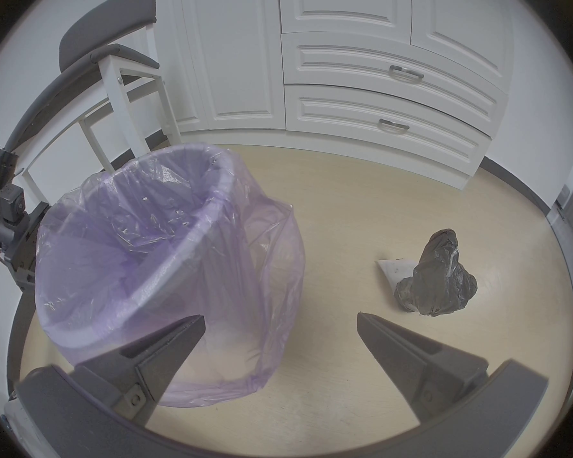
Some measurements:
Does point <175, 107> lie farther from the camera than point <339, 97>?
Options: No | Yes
Yes
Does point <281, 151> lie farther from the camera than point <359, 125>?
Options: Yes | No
Yes
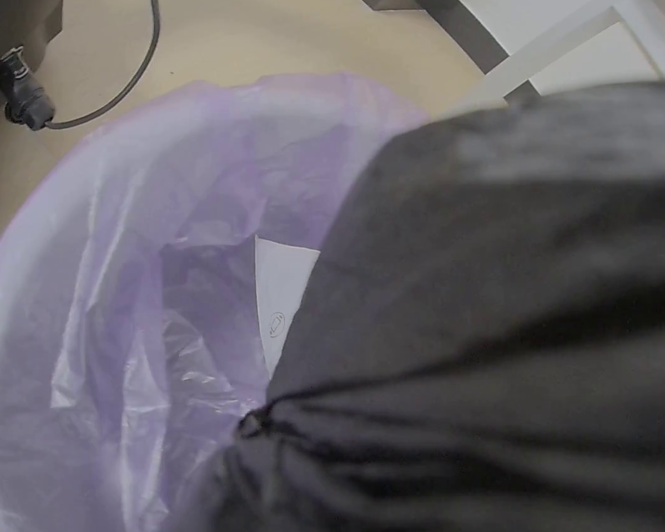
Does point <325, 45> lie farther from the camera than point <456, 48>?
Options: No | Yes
No
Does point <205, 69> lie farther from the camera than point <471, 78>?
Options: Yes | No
No
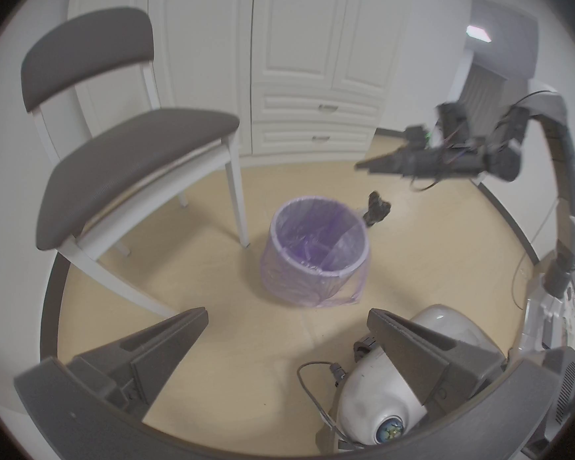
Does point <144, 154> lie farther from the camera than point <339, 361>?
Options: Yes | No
No
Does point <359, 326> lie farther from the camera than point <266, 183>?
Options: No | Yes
No
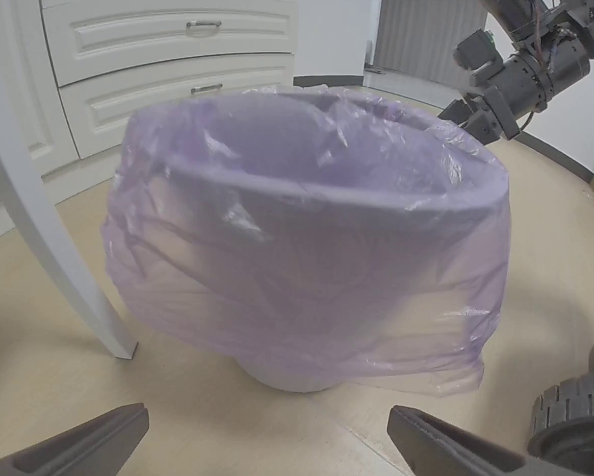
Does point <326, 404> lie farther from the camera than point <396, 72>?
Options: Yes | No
No
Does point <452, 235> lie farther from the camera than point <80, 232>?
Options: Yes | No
No
